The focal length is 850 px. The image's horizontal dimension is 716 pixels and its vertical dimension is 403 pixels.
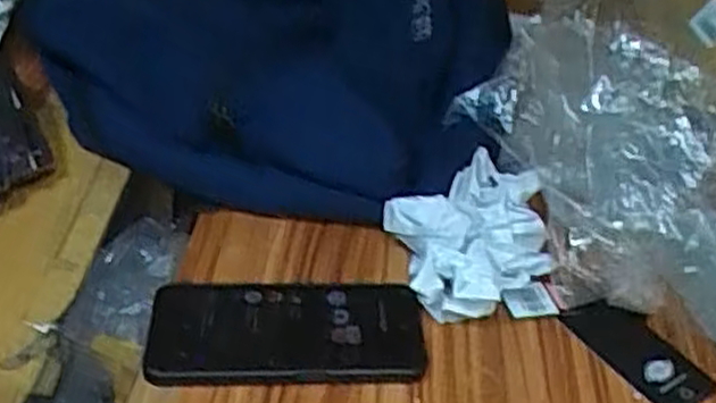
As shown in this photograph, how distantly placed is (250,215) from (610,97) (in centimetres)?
27.8

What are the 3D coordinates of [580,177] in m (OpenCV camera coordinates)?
(0.152, -0.016, 0.580)

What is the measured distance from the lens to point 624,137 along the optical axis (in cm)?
54.6

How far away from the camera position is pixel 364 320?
553 millimetres

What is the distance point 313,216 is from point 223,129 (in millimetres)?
93

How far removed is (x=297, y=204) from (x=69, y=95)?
0.238 m

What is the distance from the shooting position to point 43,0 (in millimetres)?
779

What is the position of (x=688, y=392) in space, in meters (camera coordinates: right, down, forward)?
(0.209, 0.121, 0.539)

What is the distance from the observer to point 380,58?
0.666m

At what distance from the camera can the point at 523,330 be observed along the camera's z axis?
571 mm

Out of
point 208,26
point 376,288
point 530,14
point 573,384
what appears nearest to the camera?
point 573,384

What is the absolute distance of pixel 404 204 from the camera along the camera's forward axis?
594mm

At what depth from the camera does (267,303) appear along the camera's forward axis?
0.552 meters

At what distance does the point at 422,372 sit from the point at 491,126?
0.577 ft

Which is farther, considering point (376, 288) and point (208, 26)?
point (208, 26)

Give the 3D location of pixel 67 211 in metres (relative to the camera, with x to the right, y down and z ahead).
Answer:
(-0.211, 0.007, 0.624)

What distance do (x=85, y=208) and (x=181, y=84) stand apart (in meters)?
0.129

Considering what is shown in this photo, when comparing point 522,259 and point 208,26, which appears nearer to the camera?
point 522,259

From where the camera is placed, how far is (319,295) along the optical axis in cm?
56.1

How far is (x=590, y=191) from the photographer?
23.27 inches

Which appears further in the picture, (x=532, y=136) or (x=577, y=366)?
(x=532, y=136)

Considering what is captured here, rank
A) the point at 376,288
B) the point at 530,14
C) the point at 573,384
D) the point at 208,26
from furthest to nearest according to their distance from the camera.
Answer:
the point at 208,26, the point at 530,14, the point at 376,288, the point at 573,384

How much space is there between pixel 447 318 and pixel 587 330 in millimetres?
100
